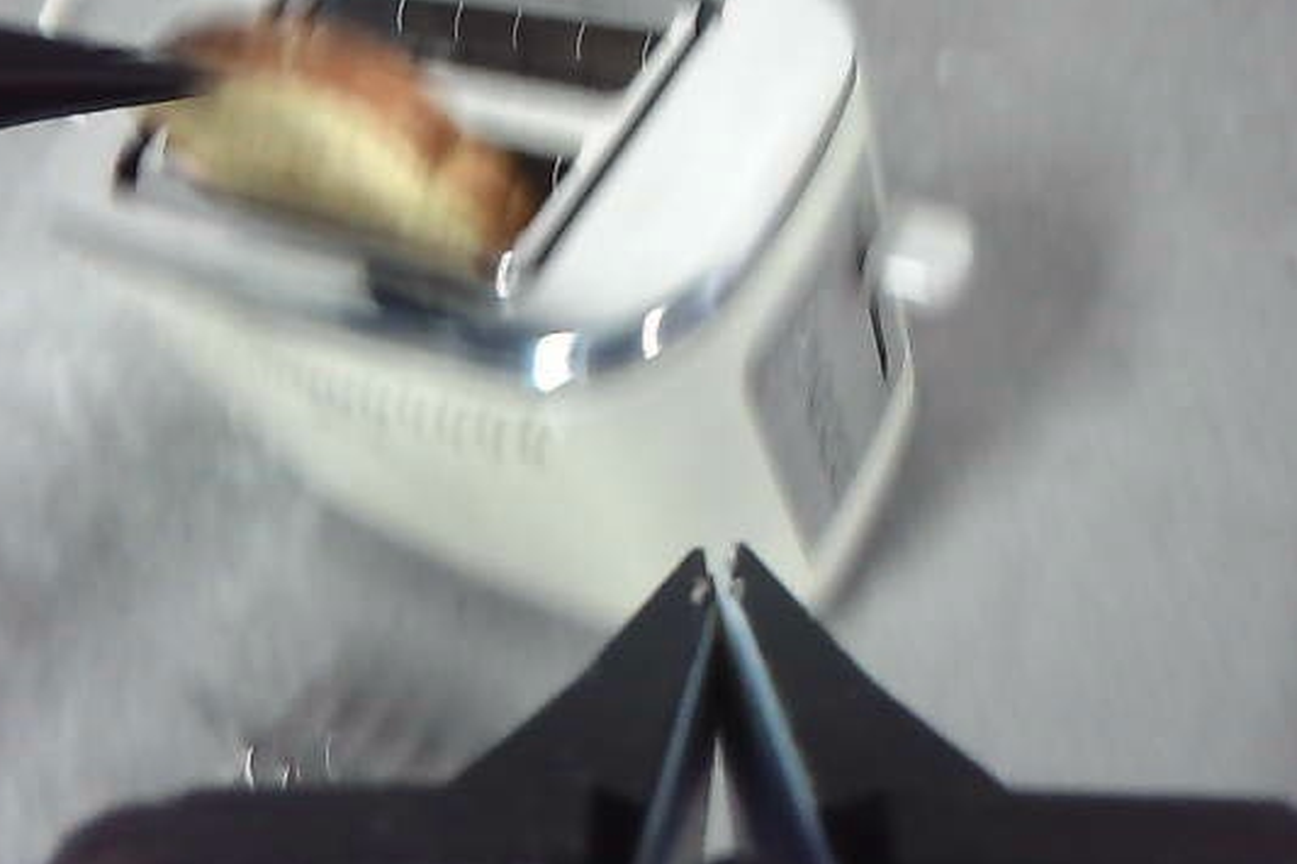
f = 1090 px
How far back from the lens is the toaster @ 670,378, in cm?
approximately 25.9 centimetres
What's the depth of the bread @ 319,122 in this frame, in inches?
approximately 10.6 inches
